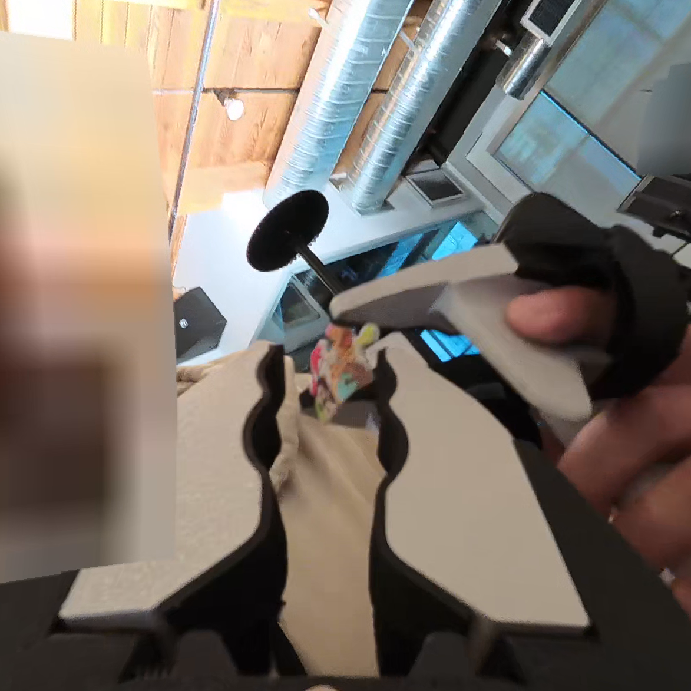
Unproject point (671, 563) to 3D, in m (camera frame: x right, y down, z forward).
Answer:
(0.096, 0.066, 0.138)

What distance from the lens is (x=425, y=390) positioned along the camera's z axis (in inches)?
4.19

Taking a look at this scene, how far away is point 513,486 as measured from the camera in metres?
0.082

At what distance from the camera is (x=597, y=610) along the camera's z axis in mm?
61

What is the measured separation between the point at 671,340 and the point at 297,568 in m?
0.267

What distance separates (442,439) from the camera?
0.302ft

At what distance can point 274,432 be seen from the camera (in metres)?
0.105

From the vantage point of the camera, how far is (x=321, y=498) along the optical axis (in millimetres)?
363

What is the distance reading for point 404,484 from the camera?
81mm

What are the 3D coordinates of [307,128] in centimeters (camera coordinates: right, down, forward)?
(-25.5, -137.5, 322.8)

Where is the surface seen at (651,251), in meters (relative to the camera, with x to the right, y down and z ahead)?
(0.097, -0.028, 0.158)

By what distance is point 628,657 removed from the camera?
56mm

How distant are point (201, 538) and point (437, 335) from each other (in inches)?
163.35

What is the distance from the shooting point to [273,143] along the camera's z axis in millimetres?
3909
